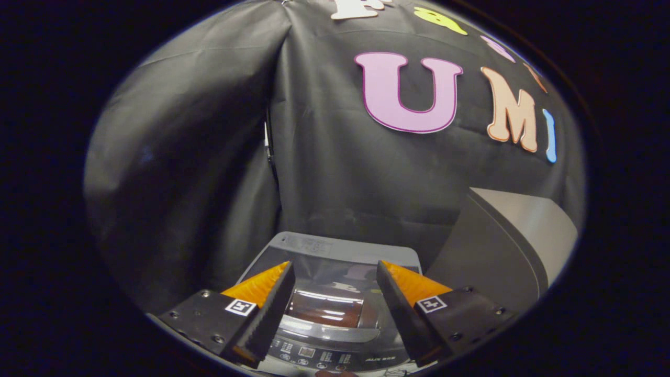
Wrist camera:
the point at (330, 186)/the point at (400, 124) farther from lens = The point at (330, 186)
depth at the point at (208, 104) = 21.0 cm
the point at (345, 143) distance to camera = 36.5 cm
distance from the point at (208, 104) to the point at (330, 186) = 35.2 cm
